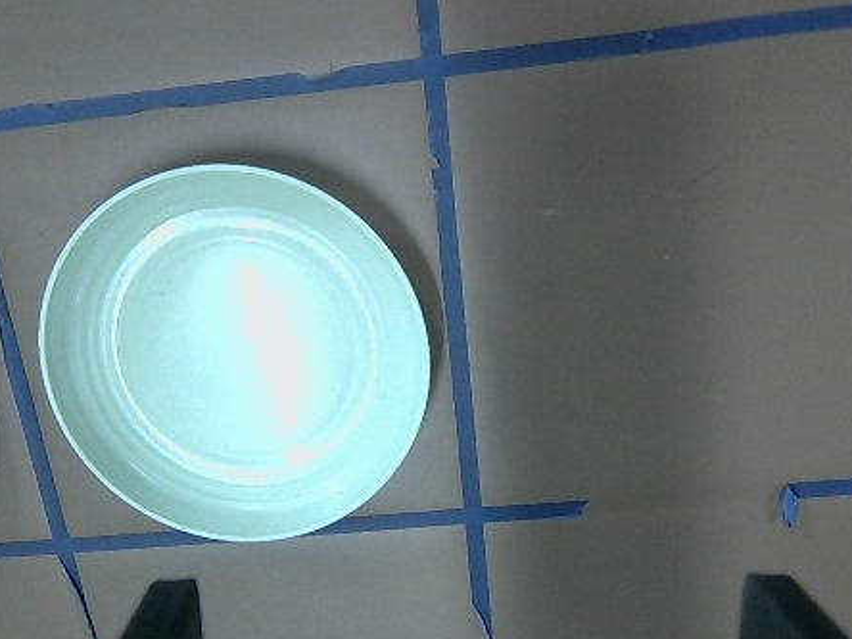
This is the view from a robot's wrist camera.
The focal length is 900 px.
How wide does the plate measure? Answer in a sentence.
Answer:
Edge to edge, the plate spans 195 millimetres.
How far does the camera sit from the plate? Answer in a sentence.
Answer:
The distance from the camera to the plate is 462 millimetres.
